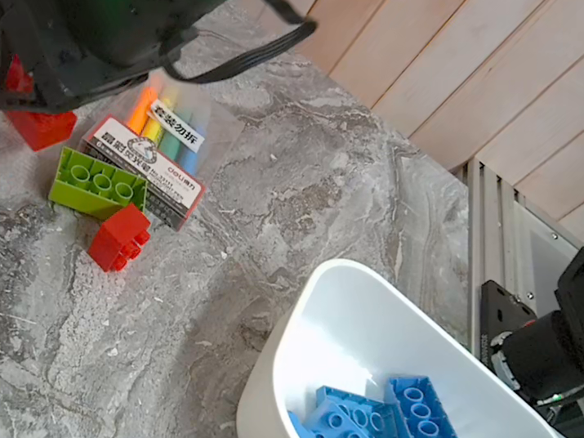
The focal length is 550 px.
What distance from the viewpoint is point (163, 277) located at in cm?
37.9

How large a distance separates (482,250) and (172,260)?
41.1 cm

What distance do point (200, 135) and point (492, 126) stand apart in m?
0.459

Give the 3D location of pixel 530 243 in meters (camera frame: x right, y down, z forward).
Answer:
(0.285, 0.037, 0.759)

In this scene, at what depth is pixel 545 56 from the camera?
2.421ft

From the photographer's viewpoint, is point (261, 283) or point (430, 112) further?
point (430, 112)

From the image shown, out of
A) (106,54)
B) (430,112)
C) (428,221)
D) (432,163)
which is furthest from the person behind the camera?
(430,112)

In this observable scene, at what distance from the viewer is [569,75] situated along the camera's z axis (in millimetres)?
744

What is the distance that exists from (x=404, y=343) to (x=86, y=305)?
23.8cm

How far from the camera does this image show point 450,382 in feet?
1.428

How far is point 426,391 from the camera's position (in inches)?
16.75

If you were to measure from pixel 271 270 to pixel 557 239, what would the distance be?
1.661 feet

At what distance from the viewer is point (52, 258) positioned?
0.332 m

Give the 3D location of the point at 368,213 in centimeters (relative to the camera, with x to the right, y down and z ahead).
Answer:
(7.0, 0.0, 58.3)

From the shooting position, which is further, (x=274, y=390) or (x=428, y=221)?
(x=428, y=221)

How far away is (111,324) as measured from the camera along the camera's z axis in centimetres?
33.1

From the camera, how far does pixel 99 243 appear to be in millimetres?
343

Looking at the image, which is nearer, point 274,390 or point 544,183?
point 274,390

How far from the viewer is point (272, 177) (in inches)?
20.63

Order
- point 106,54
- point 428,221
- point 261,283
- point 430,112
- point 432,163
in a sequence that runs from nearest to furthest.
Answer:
point 106,54, point 261,283, point 428,221, point 432,163, point 430,112

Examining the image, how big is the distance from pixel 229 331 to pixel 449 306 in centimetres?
27.1

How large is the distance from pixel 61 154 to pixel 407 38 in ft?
1.671

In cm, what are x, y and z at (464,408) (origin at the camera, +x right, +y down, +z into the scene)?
(12.8, 13.9, 44.2)
